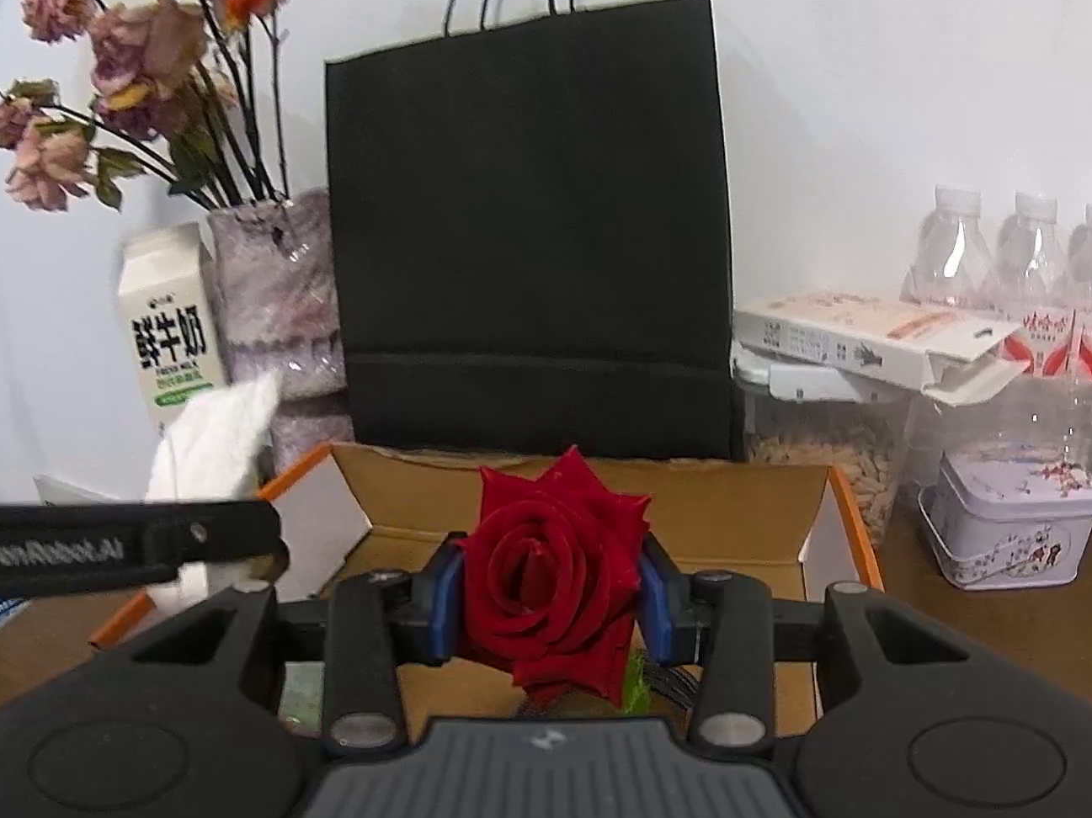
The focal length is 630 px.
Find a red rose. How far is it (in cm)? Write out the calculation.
Position in the image: (556, 546)
Edge pixels: (465, 562), (637, 588)
Apparent span = √((637 − 465)² + (588 − 562)²) = 174 px
Physical span ≈ 3.4 cm
Depth = focal length × physical span / apparent span = 630 × 3.4 / 174 = 12.3 cm
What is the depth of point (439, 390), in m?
0.389
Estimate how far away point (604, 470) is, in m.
0.358
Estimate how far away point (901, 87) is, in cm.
33.0
